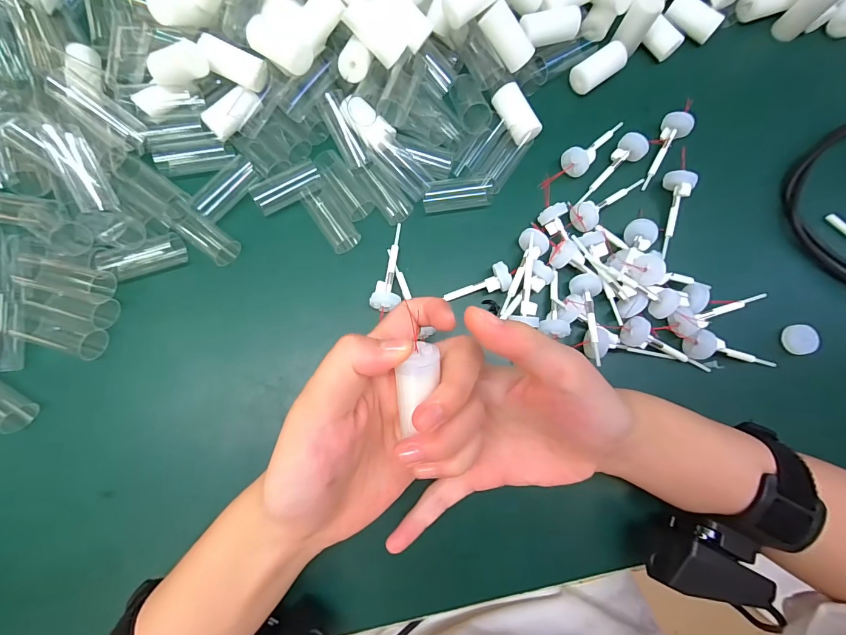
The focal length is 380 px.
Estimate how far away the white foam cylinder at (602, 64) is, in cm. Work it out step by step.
Edges: (570, 87), (626, 48)
True span ≈ 5.3 cm
Span in pixels = √((626 − 570)² + (87 − 48)²) = 68 px
Depth = focal length × true span ÷ span in pixels = 380 × 5.3 ÷ 68 = 29.6 cm
